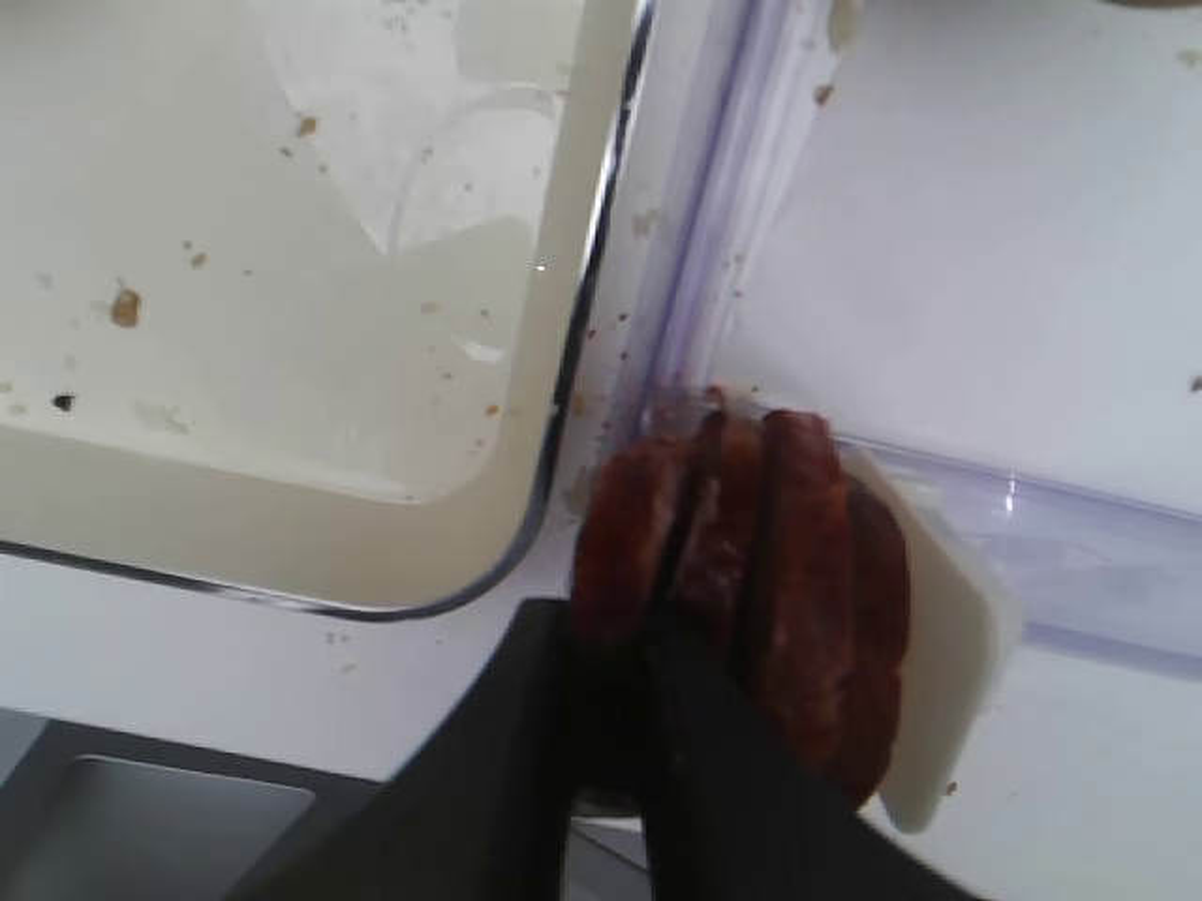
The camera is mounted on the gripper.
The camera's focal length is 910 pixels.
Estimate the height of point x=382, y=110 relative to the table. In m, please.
0.000 m.
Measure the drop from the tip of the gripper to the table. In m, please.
0.062 m.
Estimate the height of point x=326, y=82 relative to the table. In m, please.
0.000 m.
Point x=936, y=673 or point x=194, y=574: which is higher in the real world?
Point x=936, y=673.
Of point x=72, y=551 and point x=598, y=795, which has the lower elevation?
Point x=72, y=551.
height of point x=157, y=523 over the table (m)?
0.016 m.
